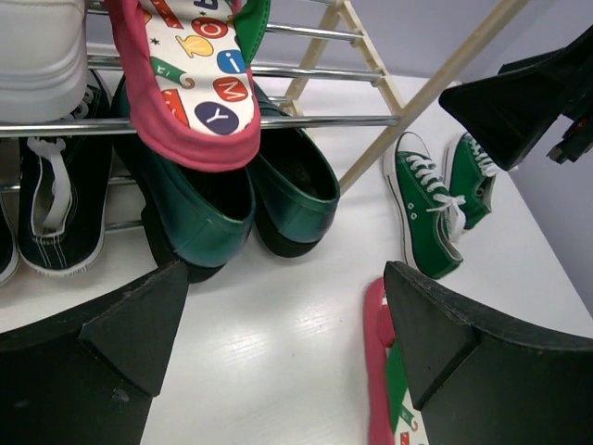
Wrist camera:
Subtracting the camera distance of the dark teal slip-on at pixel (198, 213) from that of the green sneaker at pixel (433, 218), is the result positive or negative?
Answer: positive
Suppose a cable pulls the green sneaker at pixel (433, 218) and the flip-flop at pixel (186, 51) toward the lens at the same speed. Does the green sneaker at pixel (433, 218) arrive first?
Answer: no
From the camera's view, if the gripper moved a little rightward, would the space between it and the flip-flop get smaller or larger?
Answer: larger
If this photo were flipped upside down, would the dark teal slip-on appear below the white sneaker at pixel (44, 39)?
Answer: no
Should someone behind the camera, looking the same way, grab the flip-flop with their right or left hand if they want to reach across their body?
Answer: right
If a robot asked for the leftmost of the dark teal slip-on and the green sneaker at pixel (433, 218) picked the dark teal slip-on, did it make a mistake?
Answer: no
